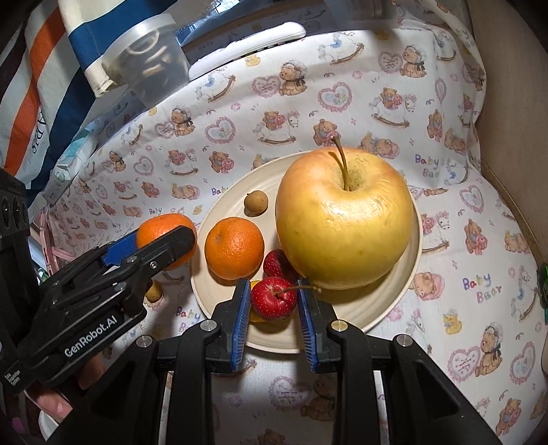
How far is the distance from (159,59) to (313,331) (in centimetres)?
28.9

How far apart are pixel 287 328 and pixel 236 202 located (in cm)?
14.6

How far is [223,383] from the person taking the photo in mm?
127

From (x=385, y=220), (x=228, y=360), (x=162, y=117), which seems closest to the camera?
(x=228, y=360)

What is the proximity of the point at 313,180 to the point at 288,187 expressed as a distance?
0.052 feet

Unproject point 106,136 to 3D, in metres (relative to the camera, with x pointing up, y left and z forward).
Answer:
(0.183, 0.350, 0.325)

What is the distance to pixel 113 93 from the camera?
0.232m

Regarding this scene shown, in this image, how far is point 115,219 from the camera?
351 mm

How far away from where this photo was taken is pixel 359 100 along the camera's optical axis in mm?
190

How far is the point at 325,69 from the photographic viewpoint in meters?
0.171

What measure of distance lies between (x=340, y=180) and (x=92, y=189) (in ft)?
1.376

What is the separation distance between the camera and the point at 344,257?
0.329ft

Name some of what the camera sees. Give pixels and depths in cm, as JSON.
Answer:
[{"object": "small stemmed red fruit", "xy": [273, 297], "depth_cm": 10.7}]

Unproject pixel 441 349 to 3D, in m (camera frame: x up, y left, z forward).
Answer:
(-0.087, -0.116, 0.096)

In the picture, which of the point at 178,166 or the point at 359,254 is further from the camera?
the point at 178,166

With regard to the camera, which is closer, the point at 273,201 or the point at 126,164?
the point at 273,201

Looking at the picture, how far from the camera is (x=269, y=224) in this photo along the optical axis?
0.691ft

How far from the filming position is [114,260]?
139 millimetres
